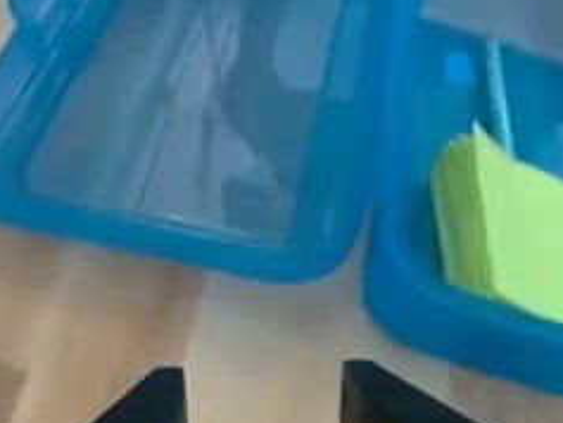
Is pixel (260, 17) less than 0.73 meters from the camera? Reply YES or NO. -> YES
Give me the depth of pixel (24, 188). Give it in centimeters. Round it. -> approx. 26 centimeters
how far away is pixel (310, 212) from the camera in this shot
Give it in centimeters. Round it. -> approx. 29 centimeters
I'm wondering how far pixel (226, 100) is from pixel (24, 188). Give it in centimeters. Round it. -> approx. 10 centimeters
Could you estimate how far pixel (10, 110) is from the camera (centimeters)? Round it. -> approx. 27 centimeters
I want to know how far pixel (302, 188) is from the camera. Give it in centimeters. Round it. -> approx. 30 centimeters
